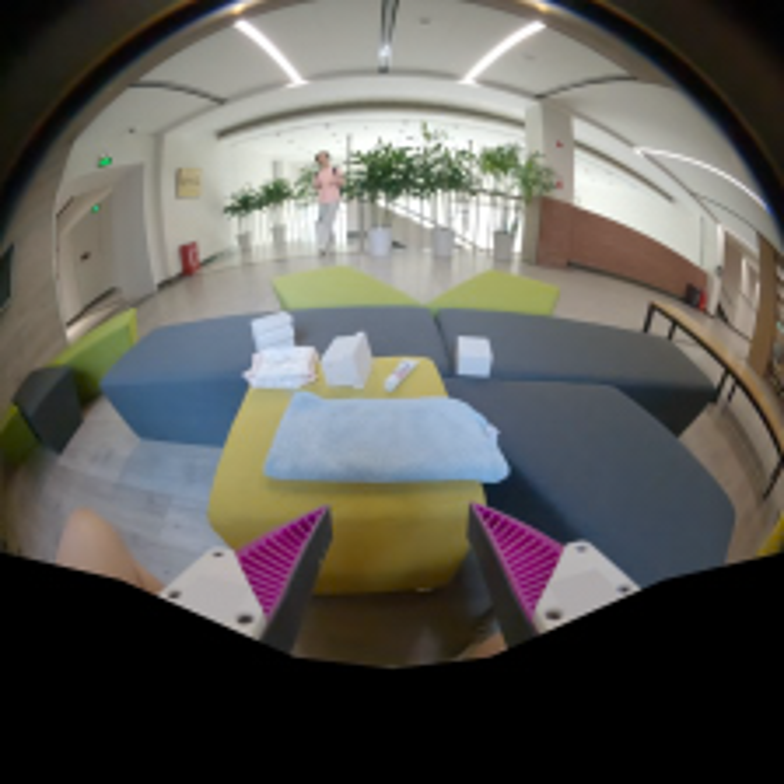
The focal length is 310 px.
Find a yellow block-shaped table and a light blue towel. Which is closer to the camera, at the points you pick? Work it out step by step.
Yellow block-shaped table: pixel (351, 526), depth ≈ 39.5 cm
Light blue towel: pixel (386, 442), depth ≈ 46.4 cm
Depths: 39.5 < 46.4
Closer to the camera: yellow block-shaped table
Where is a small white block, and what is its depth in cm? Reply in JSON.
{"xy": [474, 355], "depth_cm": 71.9}
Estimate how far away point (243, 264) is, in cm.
440.1
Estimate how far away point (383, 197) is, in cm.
357.5
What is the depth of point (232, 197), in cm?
495.0
